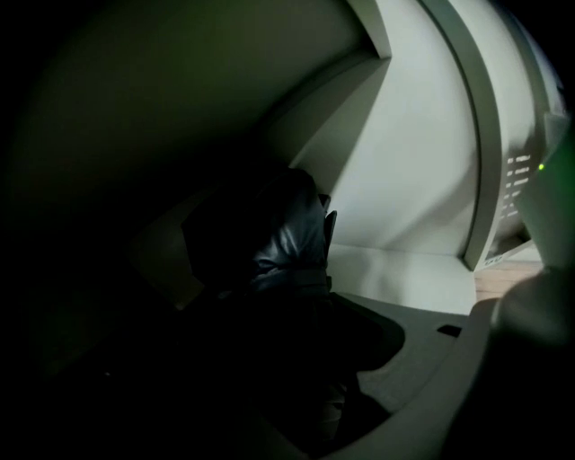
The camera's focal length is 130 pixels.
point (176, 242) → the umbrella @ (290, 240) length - 28.5cm.
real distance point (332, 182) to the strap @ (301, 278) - 11.3cm.
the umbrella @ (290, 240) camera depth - 9.4cm.
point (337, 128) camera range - 10.5cm.
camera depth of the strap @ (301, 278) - 9.2cm.
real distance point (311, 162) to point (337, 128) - 4.9cm.
